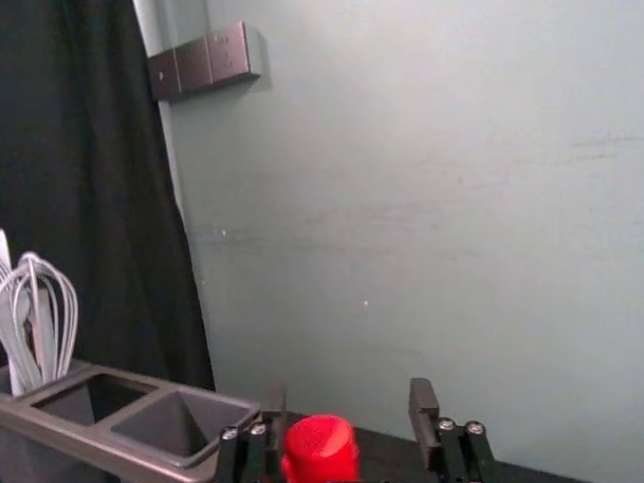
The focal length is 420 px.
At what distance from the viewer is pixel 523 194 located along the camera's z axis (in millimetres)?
599

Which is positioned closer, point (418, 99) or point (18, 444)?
point (18, 444)

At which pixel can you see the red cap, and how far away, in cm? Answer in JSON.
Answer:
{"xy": [320, 451], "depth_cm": 16.8}

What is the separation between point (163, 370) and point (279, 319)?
0.316 m

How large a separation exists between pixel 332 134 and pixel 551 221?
1.221 feet

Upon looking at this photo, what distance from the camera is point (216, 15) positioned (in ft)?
2.582

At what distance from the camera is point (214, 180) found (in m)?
0.884

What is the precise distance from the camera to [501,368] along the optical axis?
663mm

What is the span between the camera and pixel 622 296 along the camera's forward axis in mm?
563

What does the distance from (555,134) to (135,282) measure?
82.1cm

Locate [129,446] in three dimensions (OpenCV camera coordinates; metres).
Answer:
(-0.089, 0.095, 0.190)

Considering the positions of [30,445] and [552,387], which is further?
[552,387]

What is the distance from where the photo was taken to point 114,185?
33.24 inches

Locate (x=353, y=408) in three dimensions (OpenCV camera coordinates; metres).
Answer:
(0.063, 0.331, 0.821)

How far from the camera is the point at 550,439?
646 mm

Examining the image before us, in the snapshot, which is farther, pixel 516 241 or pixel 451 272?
pixel 451 272

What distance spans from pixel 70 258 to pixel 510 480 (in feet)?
2.678

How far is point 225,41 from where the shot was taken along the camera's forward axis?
740 millimetres
